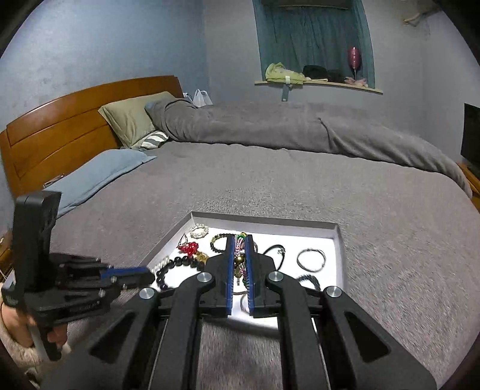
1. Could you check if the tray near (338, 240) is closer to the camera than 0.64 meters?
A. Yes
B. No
A
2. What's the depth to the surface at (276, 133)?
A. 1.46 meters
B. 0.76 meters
B
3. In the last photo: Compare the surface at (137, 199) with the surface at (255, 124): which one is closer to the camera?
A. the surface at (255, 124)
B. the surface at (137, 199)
B
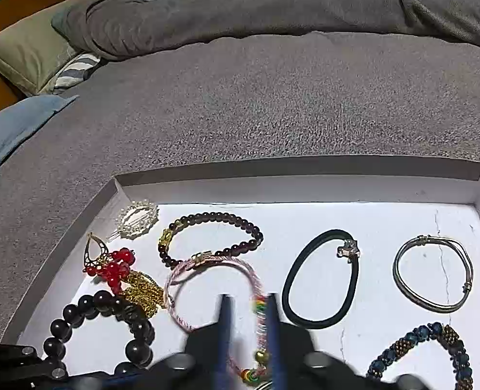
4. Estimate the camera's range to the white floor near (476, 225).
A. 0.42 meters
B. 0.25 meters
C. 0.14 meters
C
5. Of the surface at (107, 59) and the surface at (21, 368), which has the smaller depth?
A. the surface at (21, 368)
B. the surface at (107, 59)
A
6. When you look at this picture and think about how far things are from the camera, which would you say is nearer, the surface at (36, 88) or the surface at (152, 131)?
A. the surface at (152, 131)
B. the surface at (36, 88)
A
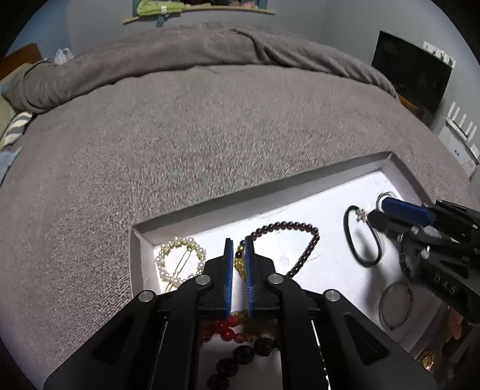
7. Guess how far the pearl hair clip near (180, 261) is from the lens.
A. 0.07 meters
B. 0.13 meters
B
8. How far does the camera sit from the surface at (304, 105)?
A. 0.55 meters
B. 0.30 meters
B
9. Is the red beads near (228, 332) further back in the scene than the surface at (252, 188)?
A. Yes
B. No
B
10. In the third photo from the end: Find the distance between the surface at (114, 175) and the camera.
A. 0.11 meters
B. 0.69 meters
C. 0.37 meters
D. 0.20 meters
B
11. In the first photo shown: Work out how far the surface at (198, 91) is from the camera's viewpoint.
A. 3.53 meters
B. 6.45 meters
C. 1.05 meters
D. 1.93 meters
D
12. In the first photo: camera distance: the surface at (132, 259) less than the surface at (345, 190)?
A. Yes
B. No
A
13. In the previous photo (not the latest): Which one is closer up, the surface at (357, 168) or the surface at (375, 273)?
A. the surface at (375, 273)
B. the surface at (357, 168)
A
